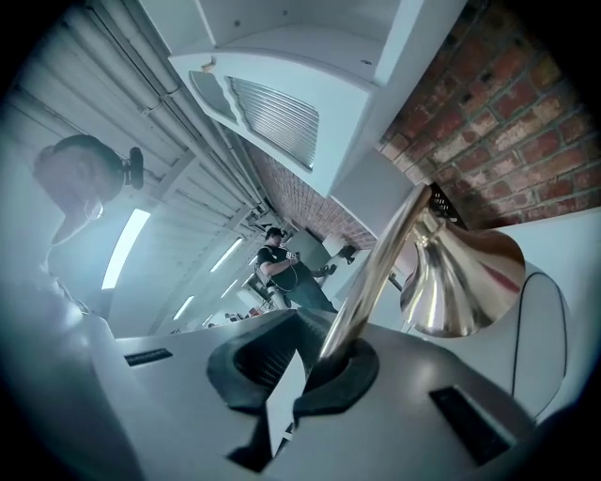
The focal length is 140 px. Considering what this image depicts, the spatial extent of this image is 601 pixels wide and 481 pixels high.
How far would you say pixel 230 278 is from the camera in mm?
3669

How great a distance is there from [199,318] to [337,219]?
4.82 metres

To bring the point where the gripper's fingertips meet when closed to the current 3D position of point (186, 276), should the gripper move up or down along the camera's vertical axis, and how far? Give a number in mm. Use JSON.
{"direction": "down", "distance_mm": 925}

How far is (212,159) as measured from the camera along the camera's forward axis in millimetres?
1296

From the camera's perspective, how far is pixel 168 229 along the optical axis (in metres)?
1.78

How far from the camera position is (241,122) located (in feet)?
1.06

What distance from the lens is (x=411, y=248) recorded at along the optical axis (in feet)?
0.93

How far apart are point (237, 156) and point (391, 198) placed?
1.74m

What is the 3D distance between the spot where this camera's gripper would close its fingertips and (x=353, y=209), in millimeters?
333

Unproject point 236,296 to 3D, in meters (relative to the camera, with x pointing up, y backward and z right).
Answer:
(-1.661, -3.686, -1.750)

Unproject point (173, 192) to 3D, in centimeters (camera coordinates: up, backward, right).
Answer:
(53.4, -128.8, -144.2)

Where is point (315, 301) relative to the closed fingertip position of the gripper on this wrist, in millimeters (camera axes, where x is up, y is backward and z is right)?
(-618, -1321, 202)

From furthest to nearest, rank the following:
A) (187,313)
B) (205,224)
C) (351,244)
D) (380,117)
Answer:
(187,313) > (205,224) > (351,244) > (380,117)

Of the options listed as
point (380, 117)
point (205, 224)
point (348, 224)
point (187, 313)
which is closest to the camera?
point (380, 117)

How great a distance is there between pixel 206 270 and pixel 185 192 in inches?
93.35

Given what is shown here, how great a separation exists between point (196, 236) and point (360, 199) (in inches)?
122.05

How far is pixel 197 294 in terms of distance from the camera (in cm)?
347.1

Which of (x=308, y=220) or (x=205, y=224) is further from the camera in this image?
(x=205, y=224)

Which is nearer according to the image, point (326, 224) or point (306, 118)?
point (306, 118)

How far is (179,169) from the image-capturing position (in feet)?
4.03

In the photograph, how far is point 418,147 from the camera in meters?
0.32

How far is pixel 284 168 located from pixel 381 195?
1.09 m

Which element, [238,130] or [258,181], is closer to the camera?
[238,130]

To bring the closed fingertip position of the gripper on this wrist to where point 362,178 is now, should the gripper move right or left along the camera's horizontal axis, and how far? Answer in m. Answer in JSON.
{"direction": "right", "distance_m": 0.194}

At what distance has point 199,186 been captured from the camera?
180.9 centimetres

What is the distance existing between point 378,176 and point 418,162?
0.563 ft

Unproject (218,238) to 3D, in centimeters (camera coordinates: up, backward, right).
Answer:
(-0.1, -311.9, -188.8)
